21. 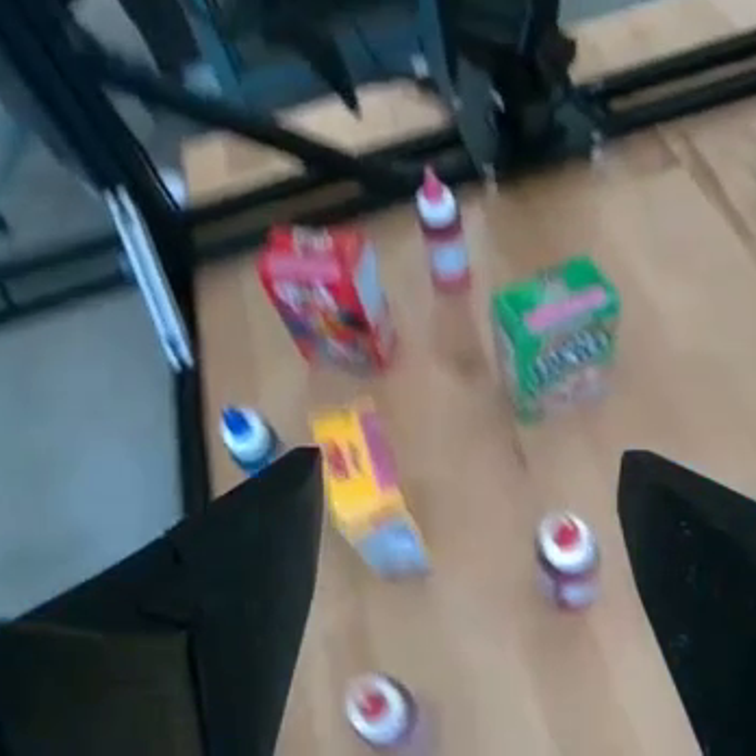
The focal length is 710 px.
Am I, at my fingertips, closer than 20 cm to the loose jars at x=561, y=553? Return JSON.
{"answer": false}
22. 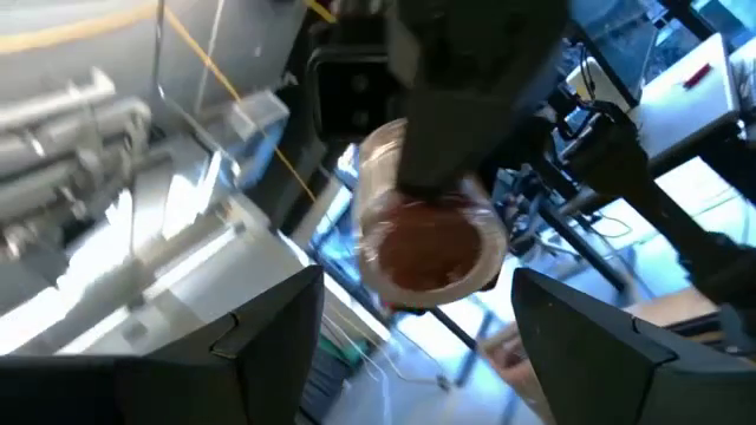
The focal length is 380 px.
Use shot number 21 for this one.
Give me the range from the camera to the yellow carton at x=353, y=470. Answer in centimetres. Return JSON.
{"answer_cm": 40.1}
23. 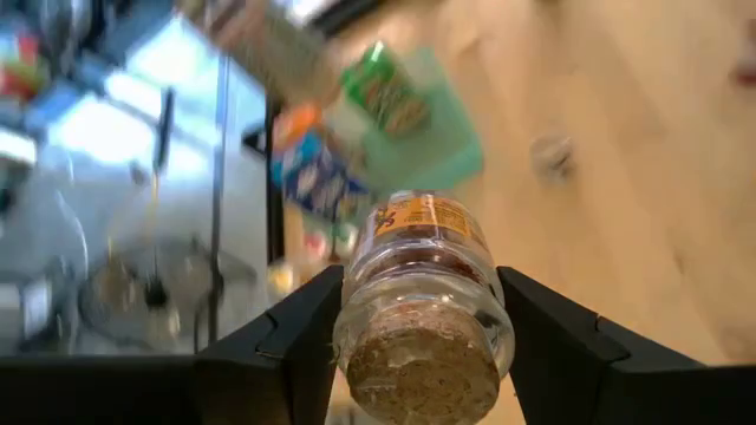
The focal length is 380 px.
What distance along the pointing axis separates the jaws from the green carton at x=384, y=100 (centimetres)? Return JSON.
{"answer_cm": 42.6}
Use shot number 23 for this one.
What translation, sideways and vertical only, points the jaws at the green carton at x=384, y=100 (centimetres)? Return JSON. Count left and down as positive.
{"left_cm": 0.8, "down_cm": -2.7}
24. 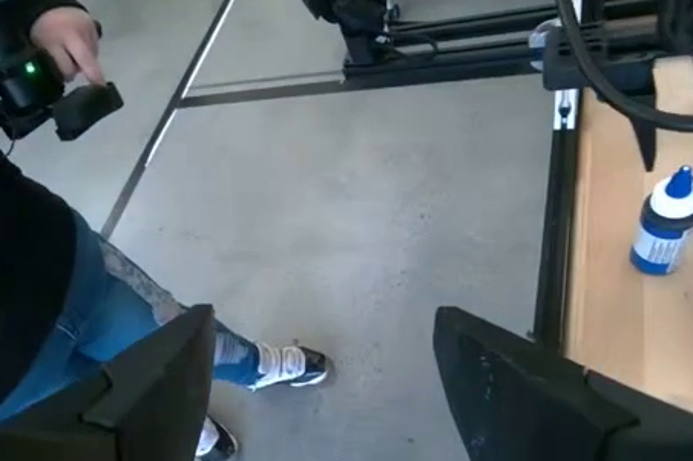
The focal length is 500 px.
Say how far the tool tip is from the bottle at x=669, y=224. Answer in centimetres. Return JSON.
{"answer_cm": 36.0}
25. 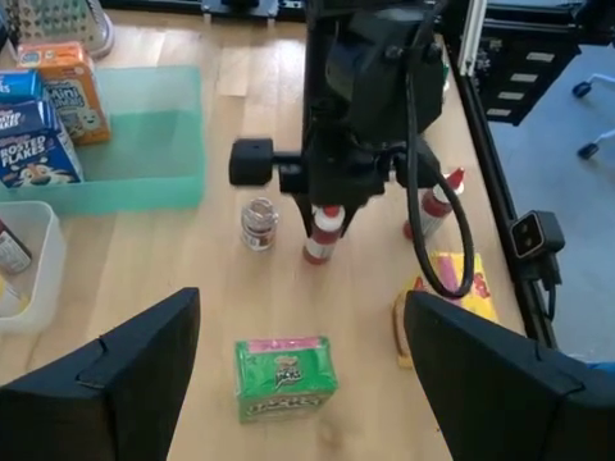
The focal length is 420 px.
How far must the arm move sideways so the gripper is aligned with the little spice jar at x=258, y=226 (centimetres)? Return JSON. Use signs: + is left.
{"left_cm": 1.6}
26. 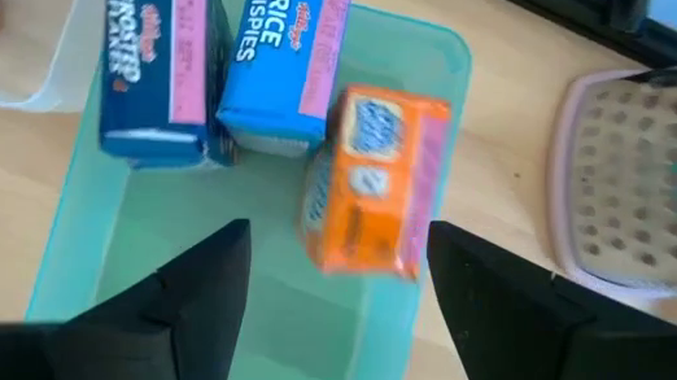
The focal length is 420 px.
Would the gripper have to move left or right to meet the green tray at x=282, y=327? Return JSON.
{"answer": "left"}
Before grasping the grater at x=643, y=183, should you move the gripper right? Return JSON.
{"answer": true}
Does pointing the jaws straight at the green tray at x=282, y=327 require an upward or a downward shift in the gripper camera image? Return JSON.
{"answer": "down"}
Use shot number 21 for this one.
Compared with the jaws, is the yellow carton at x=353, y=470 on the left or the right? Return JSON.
{"answer": "left"}
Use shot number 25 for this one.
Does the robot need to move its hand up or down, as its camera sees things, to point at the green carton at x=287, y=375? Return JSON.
{"answer": "down"}
